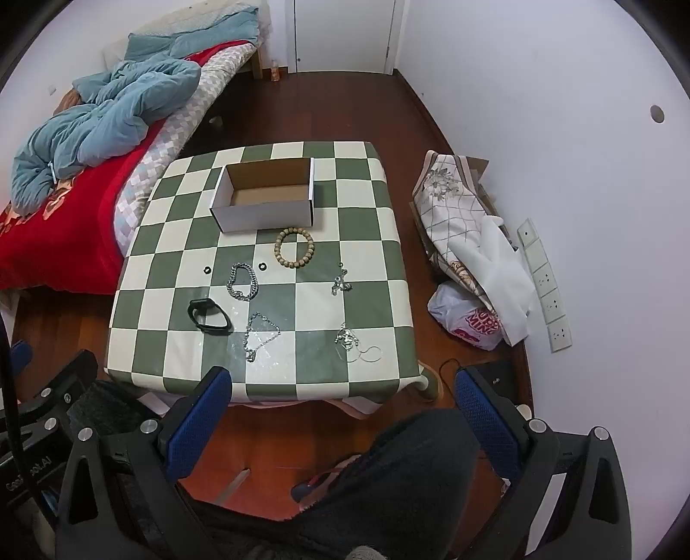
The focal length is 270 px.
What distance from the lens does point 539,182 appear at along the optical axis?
63.8cm

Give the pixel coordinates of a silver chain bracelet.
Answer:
(242, 281)

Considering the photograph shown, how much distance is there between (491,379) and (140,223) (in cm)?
113.6

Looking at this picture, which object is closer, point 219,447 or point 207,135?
point 219,447

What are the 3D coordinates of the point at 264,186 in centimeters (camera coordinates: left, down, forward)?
(16.7, -22.6, 51.7)

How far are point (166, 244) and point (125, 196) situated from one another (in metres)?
0.252

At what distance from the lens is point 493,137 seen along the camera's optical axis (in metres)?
0.828

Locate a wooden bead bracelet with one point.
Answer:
(294,249)

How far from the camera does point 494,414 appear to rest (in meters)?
0.071

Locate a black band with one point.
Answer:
(208, 315)

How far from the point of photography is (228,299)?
41.5 centimetres

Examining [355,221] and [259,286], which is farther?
[355,221]

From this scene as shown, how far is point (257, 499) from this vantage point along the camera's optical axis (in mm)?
611

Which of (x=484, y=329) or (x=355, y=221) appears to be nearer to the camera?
(x=355, y=221)

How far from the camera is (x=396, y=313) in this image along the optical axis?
42.1cm

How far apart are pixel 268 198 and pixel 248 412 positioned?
24.68 inches

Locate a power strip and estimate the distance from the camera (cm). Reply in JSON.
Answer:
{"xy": [545, 284], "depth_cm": 66.7}

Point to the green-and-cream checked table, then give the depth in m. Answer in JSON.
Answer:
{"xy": [370, 275], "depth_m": 0.446}

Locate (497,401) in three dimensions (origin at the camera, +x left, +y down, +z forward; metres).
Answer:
(-0.053, 0.038, 0.075)

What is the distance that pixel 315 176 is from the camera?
1.764 feet

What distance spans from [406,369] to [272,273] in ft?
0.877

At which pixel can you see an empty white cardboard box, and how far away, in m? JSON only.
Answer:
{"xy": [263, 215], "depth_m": 0.436}

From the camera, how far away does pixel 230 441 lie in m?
0.687
